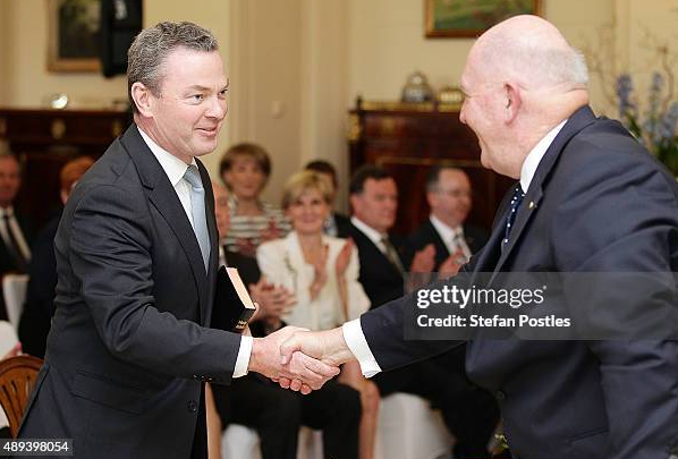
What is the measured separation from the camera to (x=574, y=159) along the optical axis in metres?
2.07

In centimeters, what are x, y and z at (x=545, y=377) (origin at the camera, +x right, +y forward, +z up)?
(38, 212, -27)

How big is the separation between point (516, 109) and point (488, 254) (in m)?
0.29

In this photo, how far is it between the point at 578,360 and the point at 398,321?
2.15 ft

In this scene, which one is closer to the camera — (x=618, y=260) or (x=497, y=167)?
(x=618, y=260)

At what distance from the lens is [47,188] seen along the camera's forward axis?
9.11 metres

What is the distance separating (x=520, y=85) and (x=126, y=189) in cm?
88

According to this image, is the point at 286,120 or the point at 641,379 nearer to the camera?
the point at 641,379

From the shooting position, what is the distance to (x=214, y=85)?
258 centimetres

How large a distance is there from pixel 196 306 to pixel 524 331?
2.70 ft

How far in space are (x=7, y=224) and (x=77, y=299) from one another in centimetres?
466

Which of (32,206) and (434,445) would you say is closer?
(434,445)

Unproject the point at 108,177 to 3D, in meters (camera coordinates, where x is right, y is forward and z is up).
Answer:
(-0.50, 2.49, 0.11)

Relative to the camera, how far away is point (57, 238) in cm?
257

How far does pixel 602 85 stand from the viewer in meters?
8.05

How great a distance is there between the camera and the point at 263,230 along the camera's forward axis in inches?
233

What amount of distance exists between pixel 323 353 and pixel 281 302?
67.1 inches

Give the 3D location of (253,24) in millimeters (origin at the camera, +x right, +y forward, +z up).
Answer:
(-563, 7541, 1349)

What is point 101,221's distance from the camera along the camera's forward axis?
7.94 feet

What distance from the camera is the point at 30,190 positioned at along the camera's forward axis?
30.1 ft

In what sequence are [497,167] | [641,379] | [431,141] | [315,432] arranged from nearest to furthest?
[641,379]
[497,167]
[315,432]
[431,141]

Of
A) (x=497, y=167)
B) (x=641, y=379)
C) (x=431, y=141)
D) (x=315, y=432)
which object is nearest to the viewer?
(x=641, y=379)

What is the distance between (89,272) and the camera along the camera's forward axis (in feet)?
7.92
